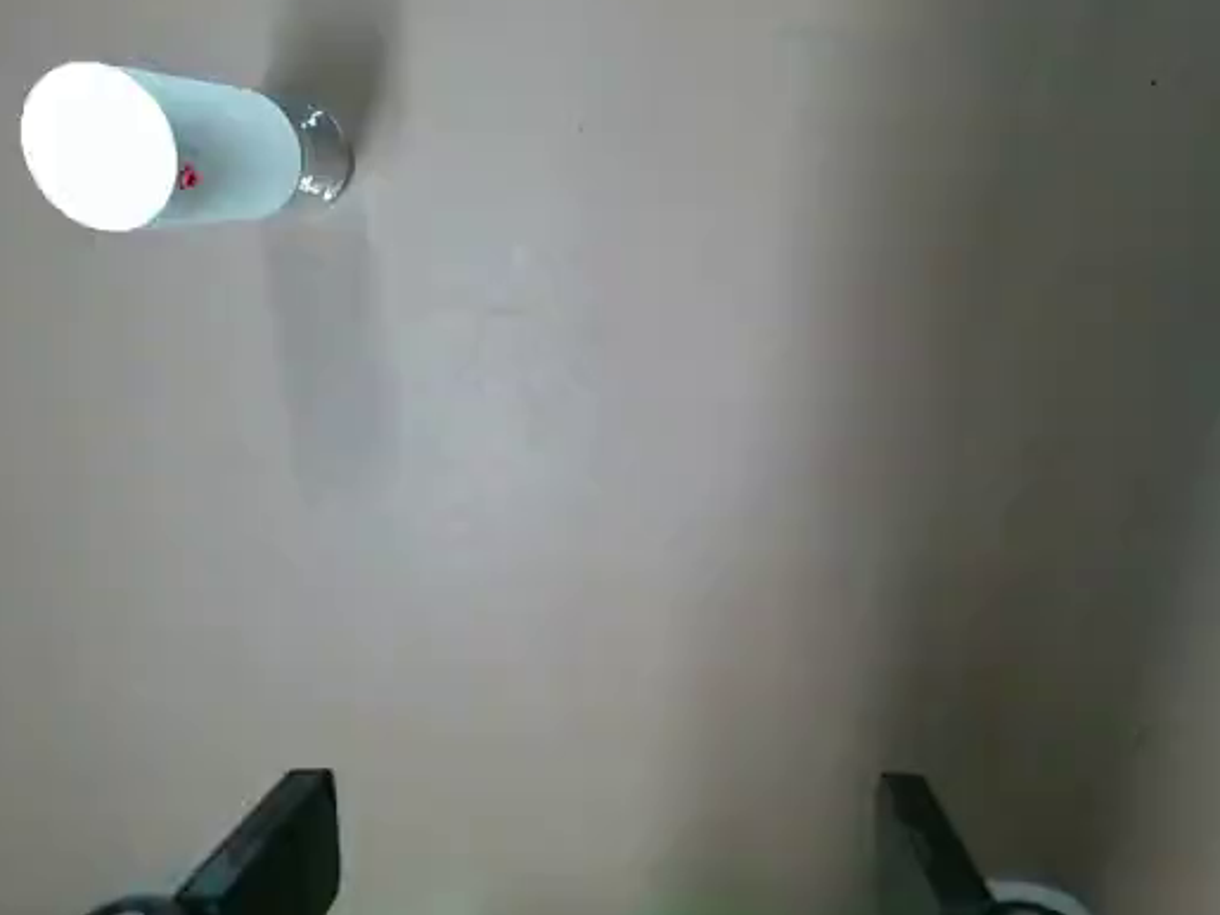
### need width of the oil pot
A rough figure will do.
Around 6 centimeters.

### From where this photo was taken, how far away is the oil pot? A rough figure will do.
Around 33 centimeters.

